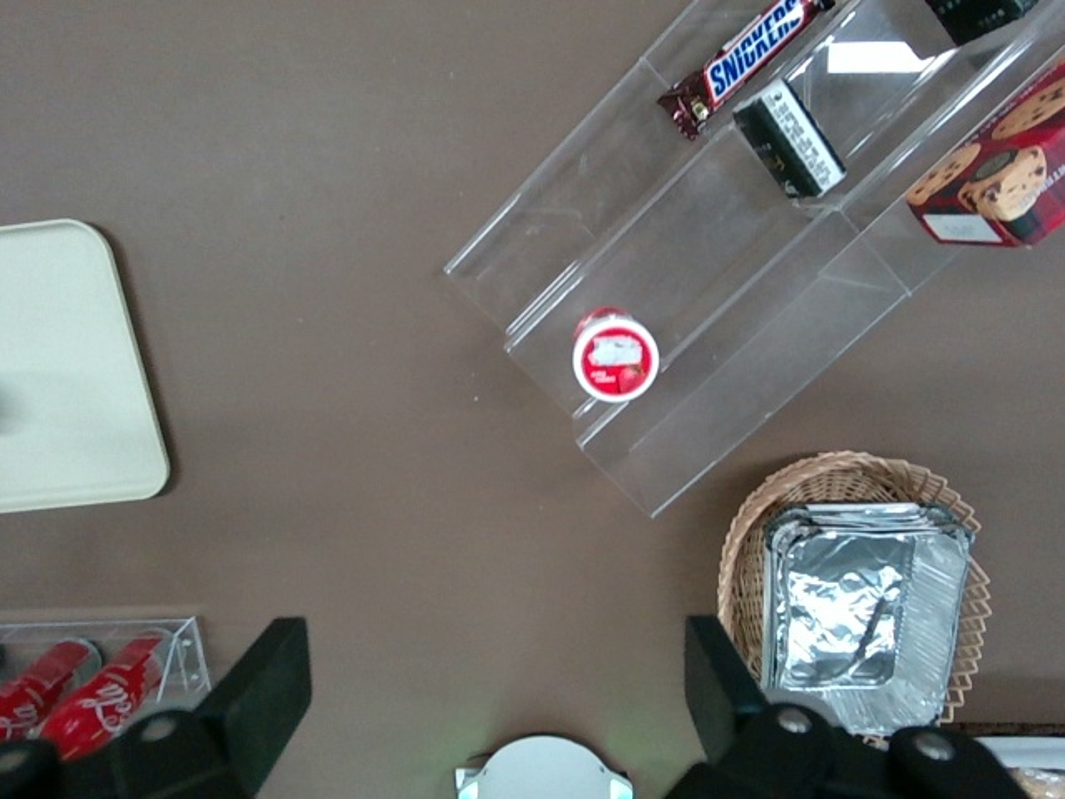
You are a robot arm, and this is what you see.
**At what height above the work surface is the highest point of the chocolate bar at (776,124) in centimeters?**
14.6

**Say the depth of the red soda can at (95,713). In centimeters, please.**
55.1

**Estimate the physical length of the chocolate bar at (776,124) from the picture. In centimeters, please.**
7.6

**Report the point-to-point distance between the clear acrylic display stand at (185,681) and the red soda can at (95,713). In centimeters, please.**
12.0

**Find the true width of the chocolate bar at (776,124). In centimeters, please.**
4.1

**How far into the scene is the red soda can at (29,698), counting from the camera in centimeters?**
59.0

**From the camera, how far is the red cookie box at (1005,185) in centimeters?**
31.8

